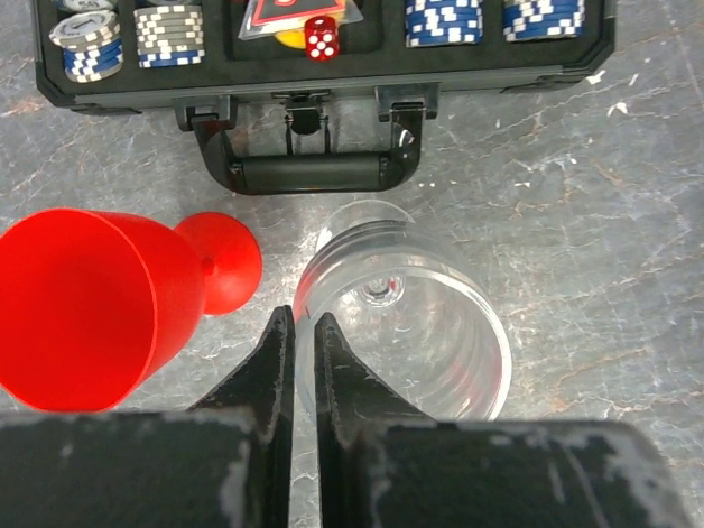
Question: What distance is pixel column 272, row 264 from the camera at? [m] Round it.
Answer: 0.34 metres

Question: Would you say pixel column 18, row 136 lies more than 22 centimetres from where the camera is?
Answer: yes

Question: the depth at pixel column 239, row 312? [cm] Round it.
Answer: 35 centimetres

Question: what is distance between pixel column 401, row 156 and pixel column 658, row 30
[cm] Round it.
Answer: 17 centimetres

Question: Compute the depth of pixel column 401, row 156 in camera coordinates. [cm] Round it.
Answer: 30 centimetres

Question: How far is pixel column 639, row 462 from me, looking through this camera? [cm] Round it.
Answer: 3 centimetres

